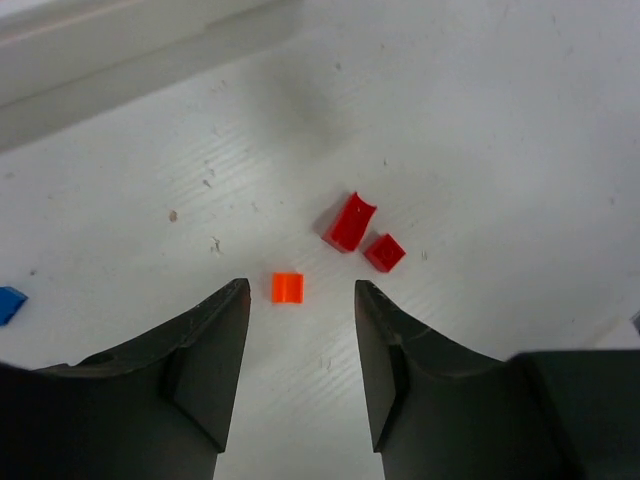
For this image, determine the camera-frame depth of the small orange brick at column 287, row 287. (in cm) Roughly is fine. Estimated at 21 centimeters.
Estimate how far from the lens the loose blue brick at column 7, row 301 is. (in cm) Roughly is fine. Roughly 18 centimeters from the viewpoint.
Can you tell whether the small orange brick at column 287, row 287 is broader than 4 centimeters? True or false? false
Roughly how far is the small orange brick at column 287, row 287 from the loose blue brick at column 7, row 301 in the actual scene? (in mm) It comes to 131 millimeters.
